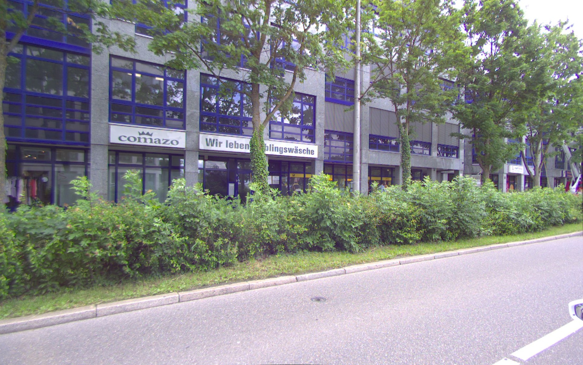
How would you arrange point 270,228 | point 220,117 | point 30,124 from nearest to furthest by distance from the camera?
point 270,228 → point 30,124 → point 220,117

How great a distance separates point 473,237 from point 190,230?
8.08 metres

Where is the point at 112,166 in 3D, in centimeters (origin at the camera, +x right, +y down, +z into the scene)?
(-919, -87, 1513)

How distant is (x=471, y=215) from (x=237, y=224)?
721 cm

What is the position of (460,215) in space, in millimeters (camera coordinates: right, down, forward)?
(4742, 846, 8510)

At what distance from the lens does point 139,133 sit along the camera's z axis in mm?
13016

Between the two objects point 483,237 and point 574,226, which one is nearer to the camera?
point 483,237

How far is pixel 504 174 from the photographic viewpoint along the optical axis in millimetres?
35411

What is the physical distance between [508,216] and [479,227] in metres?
2.64

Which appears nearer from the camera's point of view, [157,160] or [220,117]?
[220,117]

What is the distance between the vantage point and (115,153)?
1497 centimetres

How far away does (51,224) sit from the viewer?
388cm

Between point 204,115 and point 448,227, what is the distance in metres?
11.7

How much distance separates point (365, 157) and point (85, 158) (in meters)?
15.9

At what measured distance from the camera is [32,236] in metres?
4.01

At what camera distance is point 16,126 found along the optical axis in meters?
11.6

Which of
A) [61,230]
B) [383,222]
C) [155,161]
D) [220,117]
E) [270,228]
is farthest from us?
[155,161]

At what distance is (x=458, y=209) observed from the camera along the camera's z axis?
8753 millimetres

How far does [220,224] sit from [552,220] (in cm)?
1425

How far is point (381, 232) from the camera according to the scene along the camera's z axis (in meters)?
7.67

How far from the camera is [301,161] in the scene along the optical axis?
67.7 ft

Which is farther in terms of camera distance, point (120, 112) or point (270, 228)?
point (120, 112)

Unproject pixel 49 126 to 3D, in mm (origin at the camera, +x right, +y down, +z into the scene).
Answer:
(-9859, -2260, 12077)
